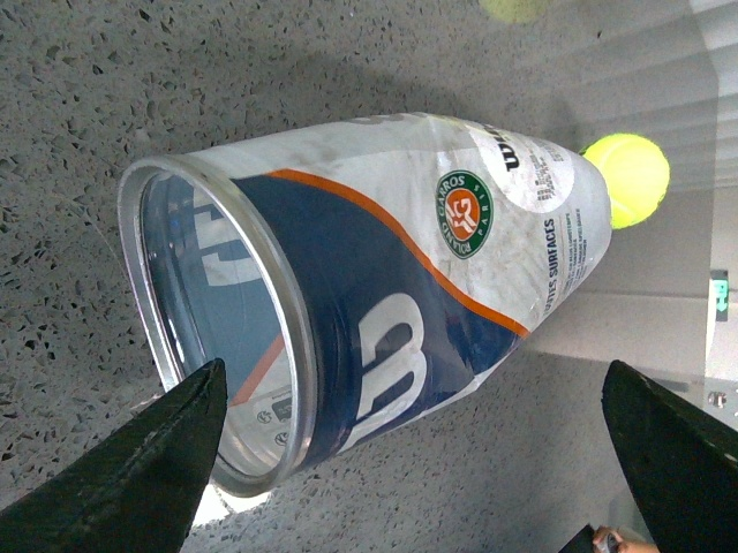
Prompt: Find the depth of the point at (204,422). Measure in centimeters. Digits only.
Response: 8.9

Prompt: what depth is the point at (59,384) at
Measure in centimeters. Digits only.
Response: 11.4

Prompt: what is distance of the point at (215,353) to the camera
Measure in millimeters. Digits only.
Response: 135

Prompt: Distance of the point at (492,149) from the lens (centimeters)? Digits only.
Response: 15.2

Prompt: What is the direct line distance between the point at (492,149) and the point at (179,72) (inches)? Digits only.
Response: 3.9

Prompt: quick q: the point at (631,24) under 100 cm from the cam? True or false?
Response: True.

